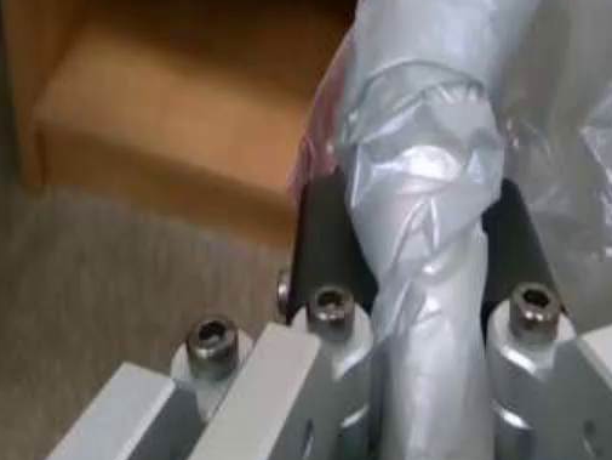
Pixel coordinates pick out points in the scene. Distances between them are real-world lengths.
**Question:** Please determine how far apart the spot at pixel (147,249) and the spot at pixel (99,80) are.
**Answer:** About 10.6 centimetres.

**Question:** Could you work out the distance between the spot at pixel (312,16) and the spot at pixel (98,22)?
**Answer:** About 19.3 centimetres.

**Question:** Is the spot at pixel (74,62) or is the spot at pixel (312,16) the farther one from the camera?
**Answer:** The spot at pixel (312,16).

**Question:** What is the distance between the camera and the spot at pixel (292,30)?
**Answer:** About 55.1 centimetres.

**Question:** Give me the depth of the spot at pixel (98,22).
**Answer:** About 49.7 centimetres.

